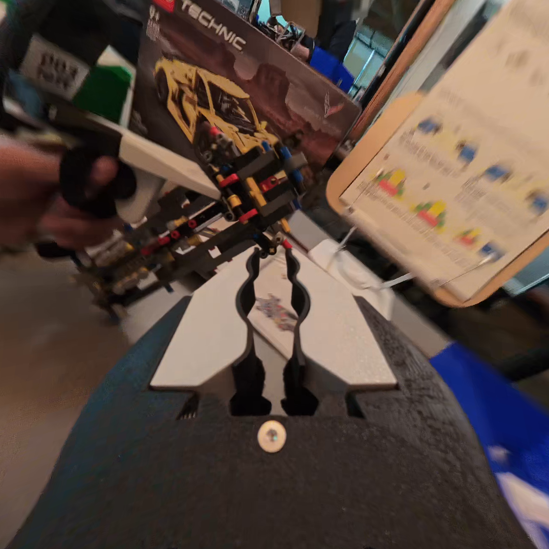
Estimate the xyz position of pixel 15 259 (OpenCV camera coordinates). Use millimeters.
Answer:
(-243, -14, 222)

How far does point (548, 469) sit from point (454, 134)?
520mm

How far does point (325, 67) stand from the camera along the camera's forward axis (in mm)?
1517

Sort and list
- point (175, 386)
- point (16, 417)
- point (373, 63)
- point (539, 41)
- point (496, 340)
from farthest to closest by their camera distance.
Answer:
point (373, 63), point (496, 340), point (539, 41), point (16, 417), point (175, 386)

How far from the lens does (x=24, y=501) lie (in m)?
0.137

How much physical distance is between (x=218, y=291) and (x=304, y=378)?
0.158ft

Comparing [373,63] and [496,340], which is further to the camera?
[373,63]

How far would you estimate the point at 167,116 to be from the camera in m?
0.453

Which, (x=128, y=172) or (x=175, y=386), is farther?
(x=128, y=172)

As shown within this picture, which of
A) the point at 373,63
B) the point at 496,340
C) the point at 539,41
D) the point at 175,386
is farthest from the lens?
the point at 373,63

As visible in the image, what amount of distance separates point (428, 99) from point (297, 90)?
22.6 cm

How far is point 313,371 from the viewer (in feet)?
0.224

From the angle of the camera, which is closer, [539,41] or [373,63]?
[539,41]

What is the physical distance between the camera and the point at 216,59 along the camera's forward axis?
1.269 ft

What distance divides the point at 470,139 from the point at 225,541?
1.797 feet

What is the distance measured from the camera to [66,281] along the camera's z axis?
9.09 inches

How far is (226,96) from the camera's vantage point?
0.408 meters

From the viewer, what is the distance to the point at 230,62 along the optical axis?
383 millimetres

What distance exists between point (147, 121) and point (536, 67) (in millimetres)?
669

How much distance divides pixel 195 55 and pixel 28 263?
1.326ft

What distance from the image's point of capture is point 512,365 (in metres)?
0.554

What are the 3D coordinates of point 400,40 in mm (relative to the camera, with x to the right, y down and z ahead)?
(604, -1116, 1122)

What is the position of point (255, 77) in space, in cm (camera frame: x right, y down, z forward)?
(-3.2, -32.0, 38.3)
